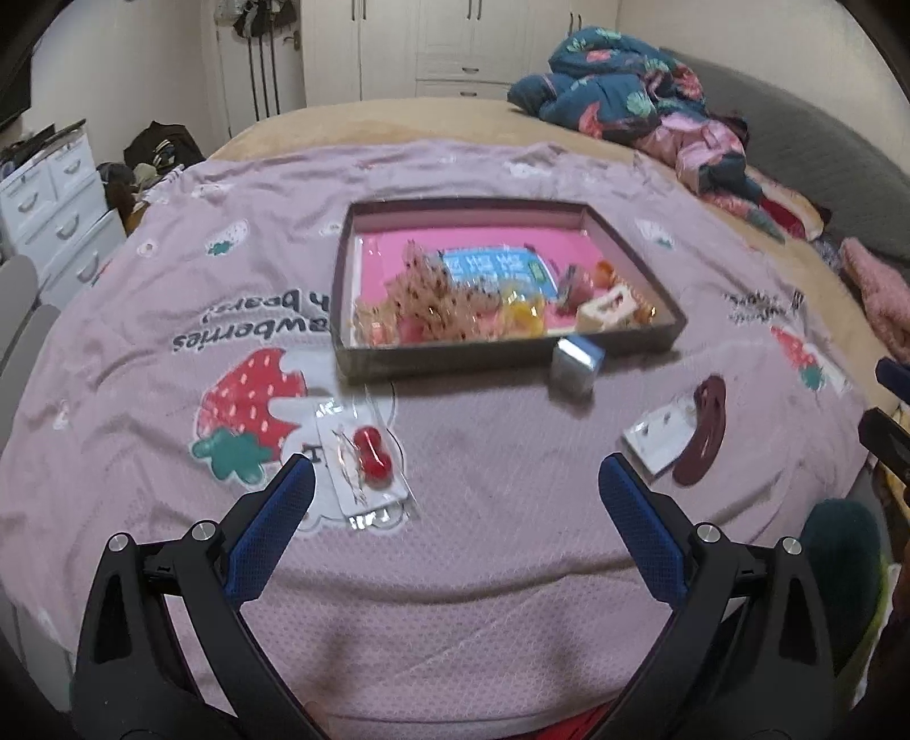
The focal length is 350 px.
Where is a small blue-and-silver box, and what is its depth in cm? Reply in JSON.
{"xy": [574, 364], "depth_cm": 23.0}
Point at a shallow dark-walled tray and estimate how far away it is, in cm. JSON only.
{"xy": [496, 356], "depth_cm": 24.7}
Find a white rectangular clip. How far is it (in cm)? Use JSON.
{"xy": [608, 304], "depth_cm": 28.9}
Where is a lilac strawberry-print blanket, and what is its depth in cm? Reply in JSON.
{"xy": [483, 512], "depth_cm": 18.7}
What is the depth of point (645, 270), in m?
0.324
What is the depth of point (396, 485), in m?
0.193
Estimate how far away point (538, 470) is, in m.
0.208
